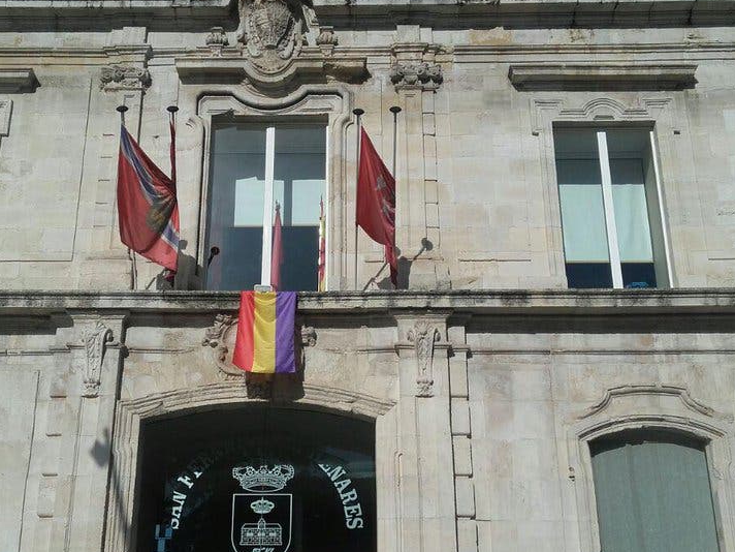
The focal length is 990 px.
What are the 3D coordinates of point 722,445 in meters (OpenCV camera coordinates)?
(4.22, 2.01, 11.93)

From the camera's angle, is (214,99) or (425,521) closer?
(425,521)

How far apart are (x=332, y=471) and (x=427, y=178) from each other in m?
4.11

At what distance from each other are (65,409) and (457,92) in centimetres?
682

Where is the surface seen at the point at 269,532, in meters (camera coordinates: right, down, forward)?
(-1.18, 3.11, 11.92)

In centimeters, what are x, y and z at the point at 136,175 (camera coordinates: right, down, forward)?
(-292, -127, 1237)

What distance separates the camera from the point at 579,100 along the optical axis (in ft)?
45.8

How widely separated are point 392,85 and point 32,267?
5.54m

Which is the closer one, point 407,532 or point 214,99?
point 407,532

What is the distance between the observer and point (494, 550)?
1135cm

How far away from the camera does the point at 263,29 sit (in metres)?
14.1

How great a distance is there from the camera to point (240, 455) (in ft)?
40.5

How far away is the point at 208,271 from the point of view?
13.1 metres

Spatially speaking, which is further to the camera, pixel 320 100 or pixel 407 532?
pixel 320 100

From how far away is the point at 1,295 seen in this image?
39.7 feet

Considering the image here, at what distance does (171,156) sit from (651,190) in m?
6.56

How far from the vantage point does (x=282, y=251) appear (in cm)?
1340

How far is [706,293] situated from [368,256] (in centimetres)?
421

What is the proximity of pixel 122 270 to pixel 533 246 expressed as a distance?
5.36 meters

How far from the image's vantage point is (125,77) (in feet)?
45.6

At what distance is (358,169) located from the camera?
42.9ft
